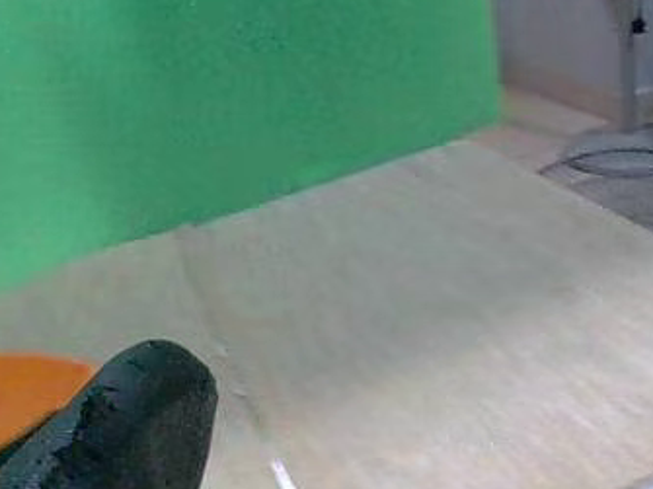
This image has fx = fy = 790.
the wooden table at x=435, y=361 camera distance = 36.3 cm
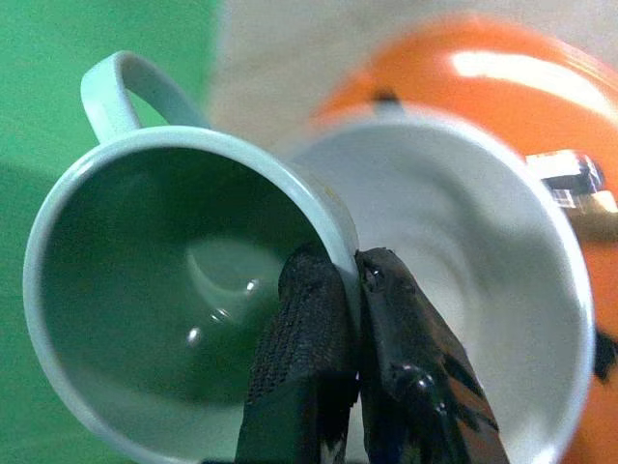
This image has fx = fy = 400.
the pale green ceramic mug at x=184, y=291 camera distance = 14.9 cm
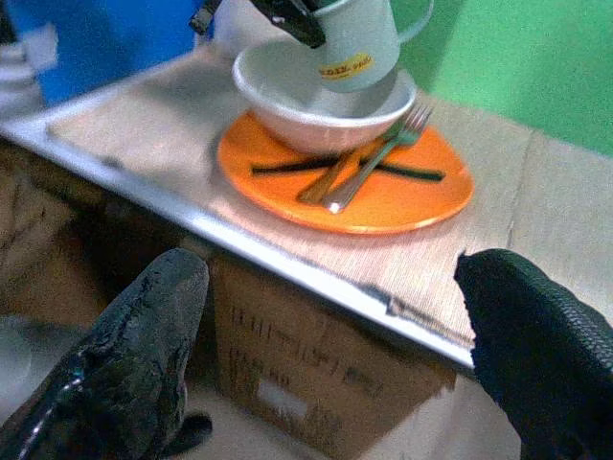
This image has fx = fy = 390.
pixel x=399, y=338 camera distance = 28.5 cm
